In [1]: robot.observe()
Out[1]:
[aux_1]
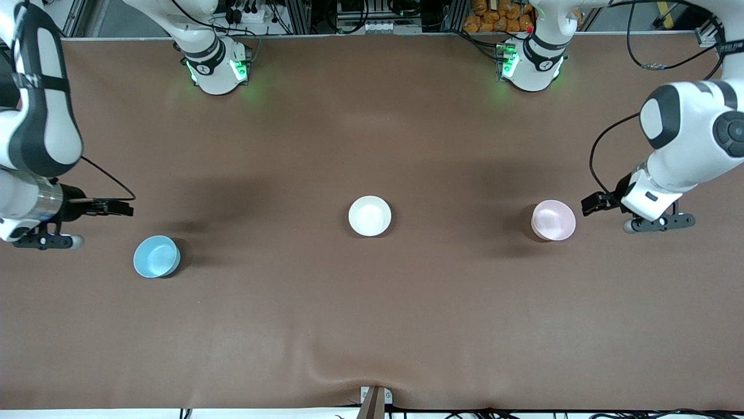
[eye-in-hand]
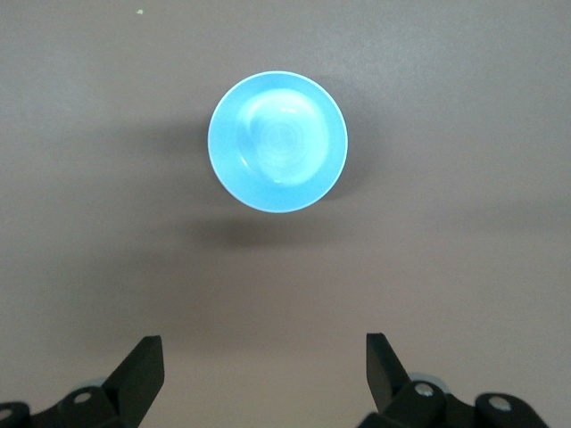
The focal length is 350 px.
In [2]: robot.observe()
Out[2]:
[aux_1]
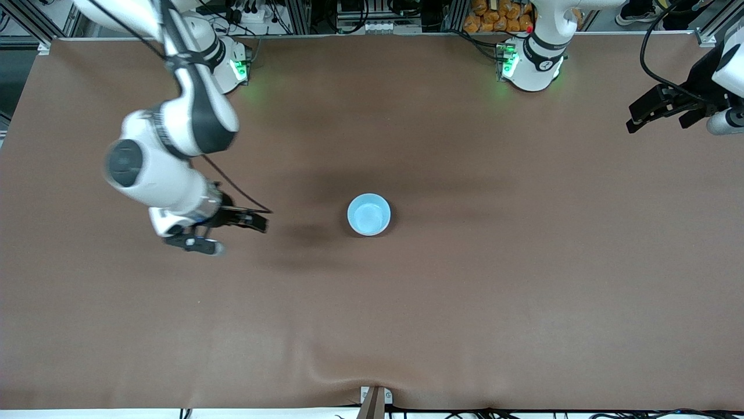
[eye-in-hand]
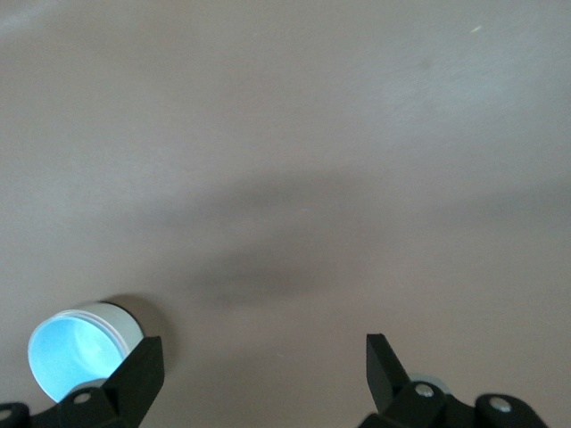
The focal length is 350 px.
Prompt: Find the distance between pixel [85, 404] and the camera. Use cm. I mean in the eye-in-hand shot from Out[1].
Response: 10.0 cm

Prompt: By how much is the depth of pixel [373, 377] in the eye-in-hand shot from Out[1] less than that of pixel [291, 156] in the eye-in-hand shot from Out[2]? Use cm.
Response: 21.5 cm

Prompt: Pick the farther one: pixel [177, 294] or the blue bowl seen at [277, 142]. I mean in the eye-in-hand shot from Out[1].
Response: pixel [177, 294]

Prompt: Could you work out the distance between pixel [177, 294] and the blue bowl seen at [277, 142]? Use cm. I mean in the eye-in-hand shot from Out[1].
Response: 20.7 cm

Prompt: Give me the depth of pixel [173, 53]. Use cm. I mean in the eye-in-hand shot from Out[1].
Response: 31.3 cm

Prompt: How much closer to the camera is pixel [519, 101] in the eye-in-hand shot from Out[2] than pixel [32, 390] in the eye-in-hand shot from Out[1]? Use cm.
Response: 14.6 cm

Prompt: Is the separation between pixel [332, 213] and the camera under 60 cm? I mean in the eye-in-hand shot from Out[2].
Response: yes

